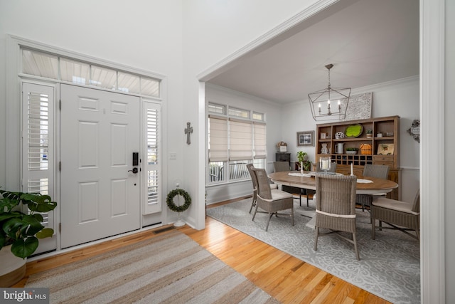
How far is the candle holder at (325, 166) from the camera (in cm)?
293.8
